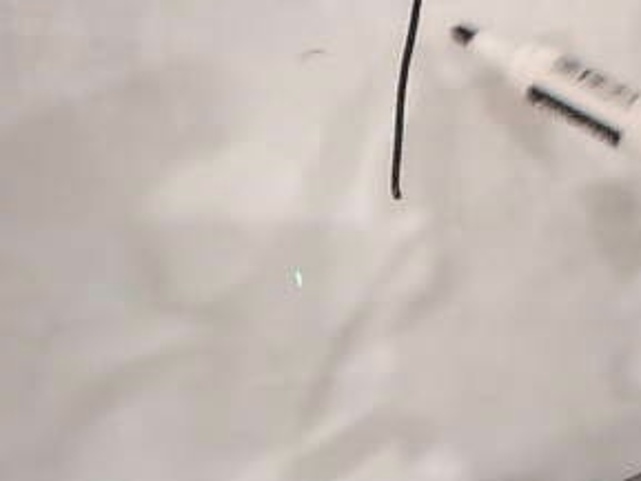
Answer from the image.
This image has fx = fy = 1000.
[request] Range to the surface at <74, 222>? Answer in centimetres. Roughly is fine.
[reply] Approx. 26 cm
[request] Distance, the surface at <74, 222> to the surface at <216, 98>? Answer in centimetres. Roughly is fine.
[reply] Approx. 5 cm
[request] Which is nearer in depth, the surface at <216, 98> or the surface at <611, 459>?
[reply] The surface at <216, 98>
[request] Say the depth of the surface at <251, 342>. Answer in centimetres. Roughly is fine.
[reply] Approx. 30 cm
